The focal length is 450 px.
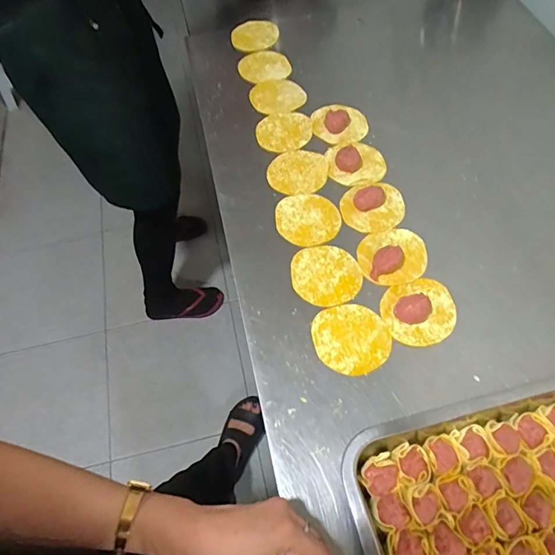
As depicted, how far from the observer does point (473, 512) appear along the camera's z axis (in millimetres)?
384

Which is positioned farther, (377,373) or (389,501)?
(377,373)

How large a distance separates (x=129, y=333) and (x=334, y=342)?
1064mm

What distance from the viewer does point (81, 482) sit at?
342 mm

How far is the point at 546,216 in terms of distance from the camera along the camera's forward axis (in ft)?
1.90

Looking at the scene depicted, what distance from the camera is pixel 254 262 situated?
0.56 metres

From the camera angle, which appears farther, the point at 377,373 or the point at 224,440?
the point at 224,440

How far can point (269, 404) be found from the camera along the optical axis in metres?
0.47

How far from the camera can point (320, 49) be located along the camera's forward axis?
798 millimetres

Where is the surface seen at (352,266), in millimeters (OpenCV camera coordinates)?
(92, -13, 550)

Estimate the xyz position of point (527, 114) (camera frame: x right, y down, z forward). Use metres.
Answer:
(0.390, -0.254, 0.702)

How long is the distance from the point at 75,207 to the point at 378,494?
170.1cm

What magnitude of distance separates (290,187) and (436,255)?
0.701ft

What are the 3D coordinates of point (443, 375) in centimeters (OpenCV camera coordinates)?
(17.6, 10.4, 47.6)

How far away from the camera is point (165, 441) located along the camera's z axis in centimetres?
121.4

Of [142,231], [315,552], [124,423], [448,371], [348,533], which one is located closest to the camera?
[315,552]

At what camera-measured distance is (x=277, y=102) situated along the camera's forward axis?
70.8 centimetres

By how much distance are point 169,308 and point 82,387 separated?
332mm

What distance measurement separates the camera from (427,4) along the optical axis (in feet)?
2.96

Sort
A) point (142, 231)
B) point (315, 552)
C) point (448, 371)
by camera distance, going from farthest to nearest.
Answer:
point (142, 231) > point (448, 371) > point (315, 552)

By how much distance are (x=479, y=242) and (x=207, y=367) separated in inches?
38.12

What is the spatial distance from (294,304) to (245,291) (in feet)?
0.20

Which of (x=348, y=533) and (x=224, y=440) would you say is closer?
(x=348, y=533)
